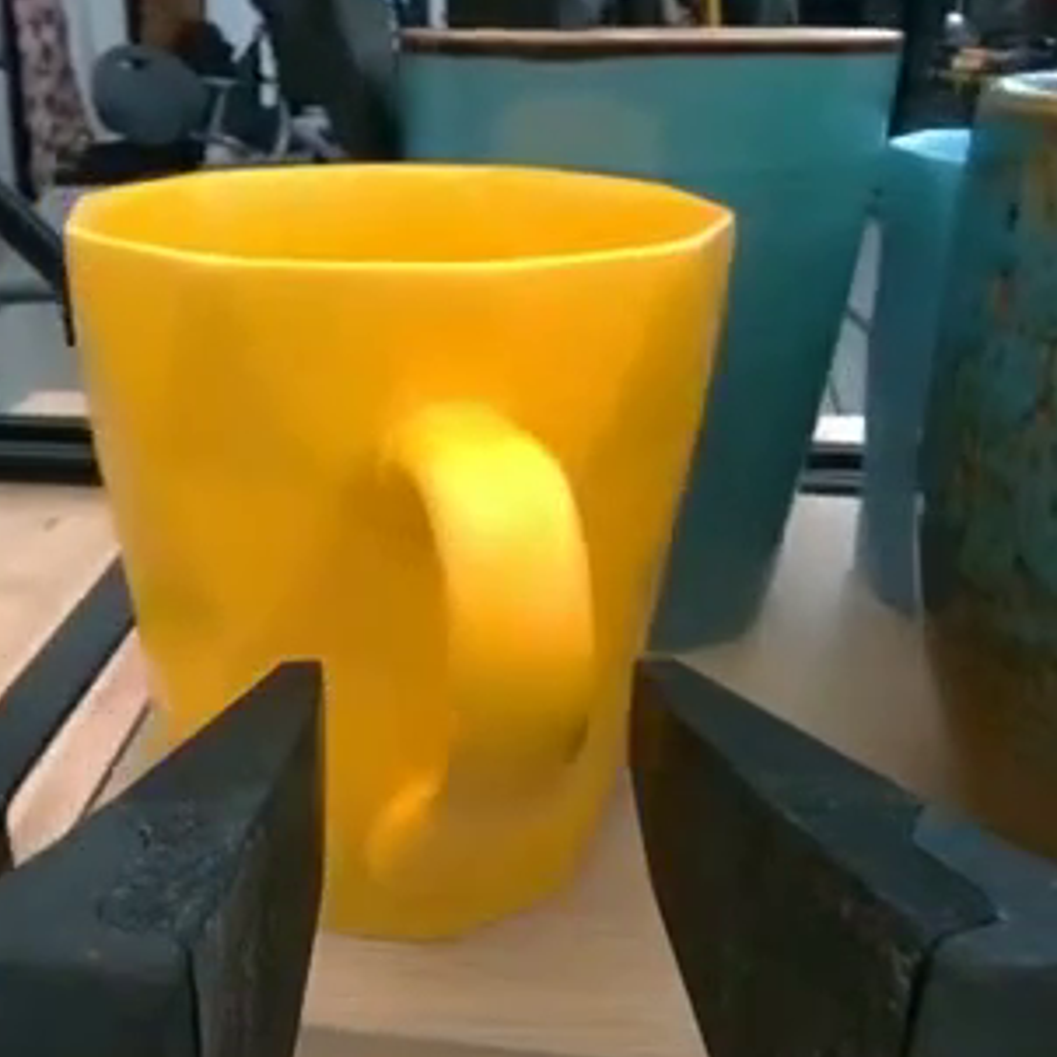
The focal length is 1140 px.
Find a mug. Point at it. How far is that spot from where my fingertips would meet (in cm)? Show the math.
Where the fingertips would meet: at (492, 698), depth: about 10.9 cm
Mug: at (397, 341), depth: about 11.3 cm
Ahead = object depth - fingertip depth = 11.3 - 10.9 = 0.4 cm
Right of the fingertips: about -0.9 cm
Down from the fingertips: about -3.5 cm
Distance = sqrt(ahead^2 + right^2 + down^2) = sqrt(0.4^2 + (-0.9)^2 + (-3.5)^2) = 3.6 cm
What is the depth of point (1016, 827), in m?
0.161
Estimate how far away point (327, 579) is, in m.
0.127
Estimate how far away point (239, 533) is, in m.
0.127
